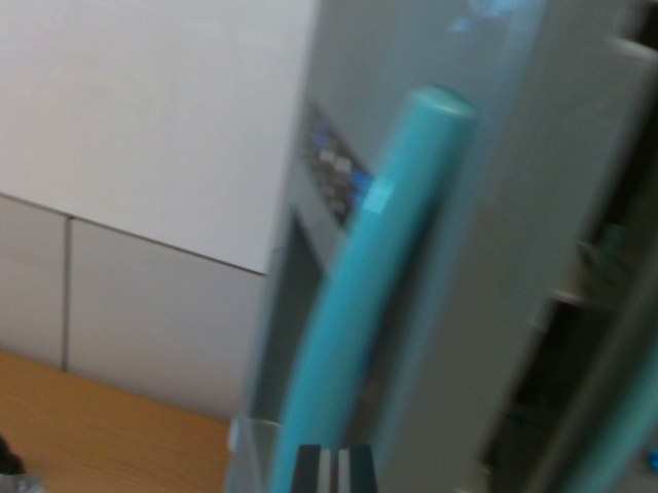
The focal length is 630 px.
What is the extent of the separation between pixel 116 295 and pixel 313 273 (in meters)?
0.360

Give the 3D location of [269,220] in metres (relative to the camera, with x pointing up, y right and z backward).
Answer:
(0.030, -0.057, -0.564)

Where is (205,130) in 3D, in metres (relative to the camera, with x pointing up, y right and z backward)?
(0.104, -0.109, -0.535)

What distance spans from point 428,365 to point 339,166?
102mm

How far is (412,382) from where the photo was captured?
0.207m

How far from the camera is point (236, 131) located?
20.86 inches

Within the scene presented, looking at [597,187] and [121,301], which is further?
[121,301]

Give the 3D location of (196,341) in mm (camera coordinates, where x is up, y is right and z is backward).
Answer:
(-91, -140, -644)

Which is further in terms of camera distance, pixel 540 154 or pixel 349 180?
pixel 349 180

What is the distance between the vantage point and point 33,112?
1.807ft

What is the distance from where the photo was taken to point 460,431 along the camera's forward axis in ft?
0.745

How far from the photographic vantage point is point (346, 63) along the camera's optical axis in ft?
0.886

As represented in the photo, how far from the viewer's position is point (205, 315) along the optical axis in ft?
2.057

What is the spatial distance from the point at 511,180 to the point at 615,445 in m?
0.212

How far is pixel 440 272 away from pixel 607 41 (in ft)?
0.244

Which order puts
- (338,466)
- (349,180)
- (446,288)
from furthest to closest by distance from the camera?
(349,180) → (446,288) → (338,466)

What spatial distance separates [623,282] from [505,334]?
0.148 m

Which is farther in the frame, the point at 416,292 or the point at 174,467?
the point at 174,467

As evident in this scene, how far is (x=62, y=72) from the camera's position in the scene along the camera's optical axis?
52.9 centimetres

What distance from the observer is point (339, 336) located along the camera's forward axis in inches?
8.05

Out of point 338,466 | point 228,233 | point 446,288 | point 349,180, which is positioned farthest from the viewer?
point 228,233

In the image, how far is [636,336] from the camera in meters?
0.293

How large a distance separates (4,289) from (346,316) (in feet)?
1.842
